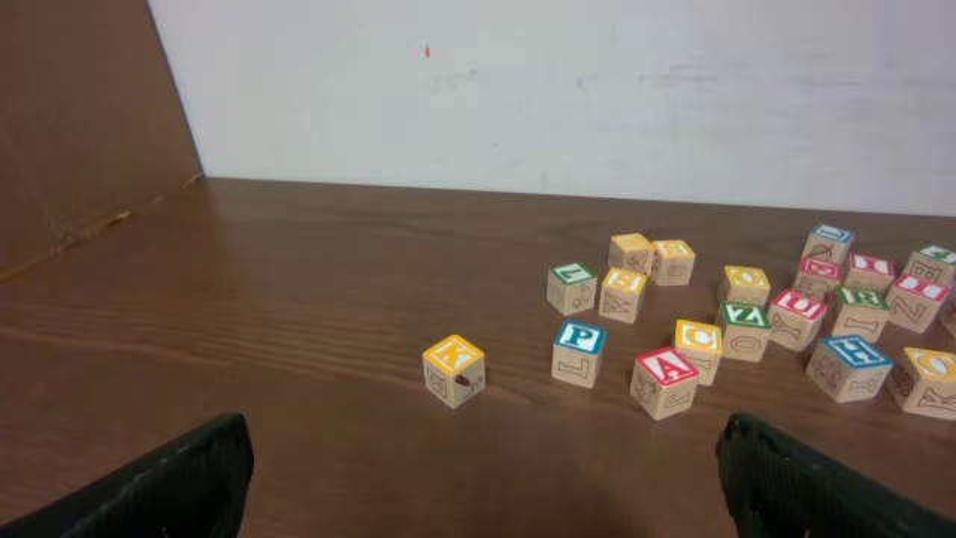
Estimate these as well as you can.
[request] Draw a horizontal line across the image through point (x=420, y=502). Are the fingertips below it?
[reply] No.
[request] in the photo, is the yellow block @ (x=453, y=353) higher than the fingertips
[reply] Yes.
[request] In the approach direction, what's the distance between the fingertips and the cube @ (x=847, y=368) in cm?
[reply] 17.4 cm.
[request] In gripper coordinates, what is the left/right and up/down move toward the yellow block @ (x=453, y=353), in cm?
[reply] 1.8 cm to the left / 11.7 cm down.
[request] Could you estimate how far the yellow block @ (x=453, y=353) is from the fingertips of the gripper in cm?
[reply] 22.5 cm.
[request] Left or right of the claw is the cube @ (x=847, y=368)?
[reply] Right.
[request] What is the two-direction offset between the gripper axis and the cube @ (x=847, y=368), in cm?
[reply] 23.1 cm to the right / 11.7 cm down.
